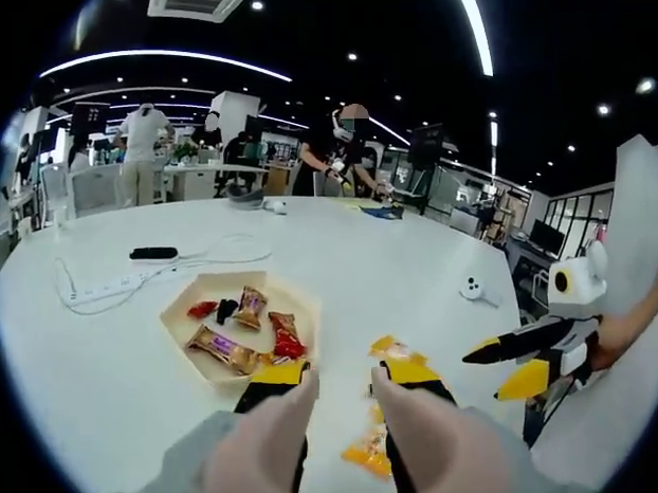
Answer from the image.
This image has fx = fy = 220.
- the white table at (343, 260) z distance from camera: 54.1 cm
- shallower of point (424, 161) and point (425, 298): point (425, 298)
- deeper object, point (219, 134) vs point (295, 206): point (219, 134)
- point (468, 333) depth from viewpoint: 33.3 cm
